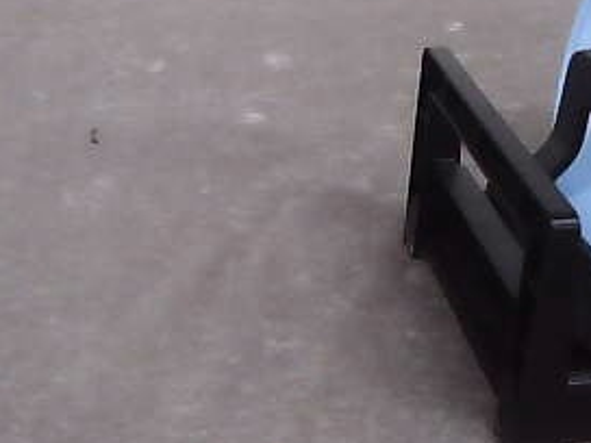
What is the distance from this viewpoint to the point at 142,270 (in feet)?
1.217

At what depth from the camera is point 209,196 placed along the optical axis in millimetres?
420

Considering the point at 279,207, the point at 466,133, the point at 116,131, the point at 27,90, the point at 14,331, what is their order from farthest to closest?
1. the point at 27,90
2. the point at 116,131
3. the point at 279,207
4. the point at 14,331
5. the point at 466,133

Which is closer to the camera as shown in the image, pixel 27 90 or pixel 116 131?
pixel 116 131

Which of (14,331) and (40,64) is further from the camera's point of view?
(40,64)

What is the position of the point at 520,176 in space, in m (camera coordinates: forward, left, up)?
(0.269, -0.060, 0.012)

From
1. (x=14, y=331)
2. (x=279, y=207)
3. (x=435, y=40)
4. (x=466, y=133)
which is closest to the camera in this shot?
(x=466, y=133)

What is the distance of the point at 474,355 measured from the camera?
1.081 ft

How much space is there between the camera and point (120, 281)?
364 millimetres

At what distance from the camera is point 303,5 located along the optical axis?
62.6cm

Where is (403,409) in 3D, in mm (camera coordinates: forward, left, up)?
(306, -33, -58)

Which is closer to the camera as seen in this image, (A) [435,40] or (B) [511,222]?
(B) [511,222]

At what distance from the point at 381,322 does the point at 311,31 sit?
0.937ft

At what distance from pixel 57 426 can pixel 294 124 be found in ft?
0.736

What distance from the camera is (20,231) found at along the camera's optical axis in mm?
394

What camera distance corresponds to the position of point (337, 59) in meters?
0.550

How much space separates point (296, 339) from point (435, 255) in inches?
2.62

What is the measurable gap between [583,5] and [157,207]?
7.34 inches

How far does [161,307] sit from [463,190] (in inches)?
4.47

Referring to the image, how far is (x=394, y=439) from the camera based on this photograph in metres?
0.294

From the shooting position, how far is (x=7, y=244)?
0.386 m

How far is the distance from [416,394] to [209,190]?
0.498 ft

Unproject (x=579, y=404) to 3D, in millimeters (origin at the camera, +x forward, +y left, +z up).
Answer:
(286, -81, -53)
